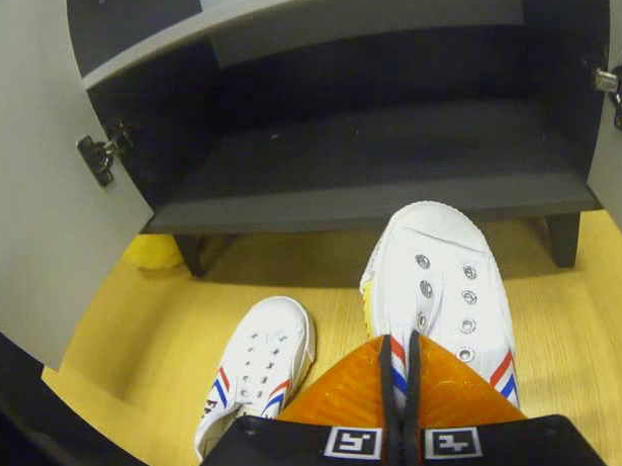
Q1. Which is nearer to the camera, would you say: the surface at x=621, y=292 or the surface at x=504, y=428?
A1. the surface at x=504, y=428

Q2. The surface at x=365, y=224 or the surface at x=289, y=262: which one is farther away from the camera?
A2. the surface at x=289, y=262

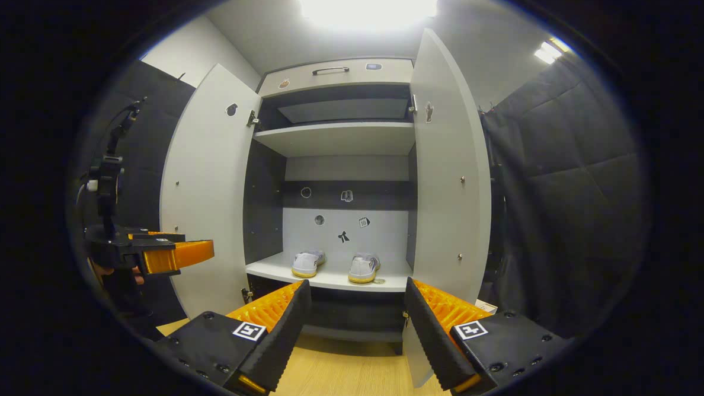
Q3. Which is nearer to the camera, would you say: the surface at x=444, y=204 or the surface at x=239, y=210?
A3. the surface at x=444, y=204

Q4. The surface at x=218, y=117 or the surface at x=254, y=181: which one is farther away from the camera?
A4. the surface at x=254, y=181

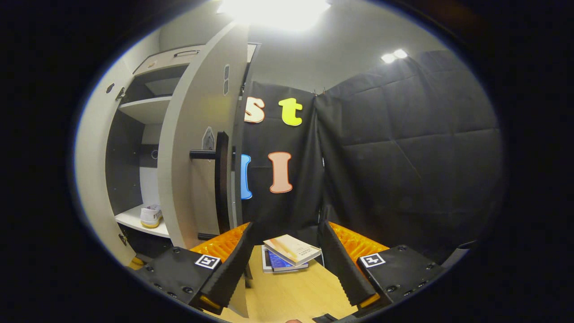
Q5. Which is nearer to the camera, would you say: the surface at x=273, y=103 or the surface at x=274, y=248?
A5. the surface at x=274, y=248

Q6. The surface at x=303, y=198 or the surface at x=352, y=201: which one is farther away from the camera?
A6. the surface at x=303, y=198

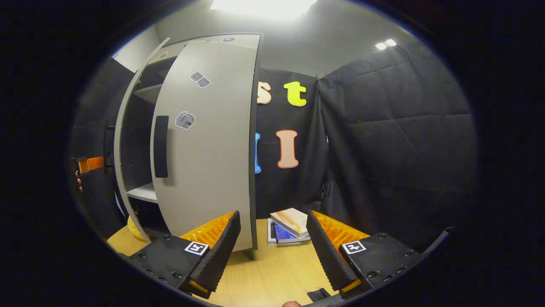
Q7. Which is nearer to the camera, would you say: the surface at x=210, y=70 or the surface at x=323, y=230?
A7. the surface at x=323, y=230

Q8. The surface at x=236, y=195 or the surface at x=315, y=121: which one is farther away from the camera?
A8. the surface at x=315, y=121

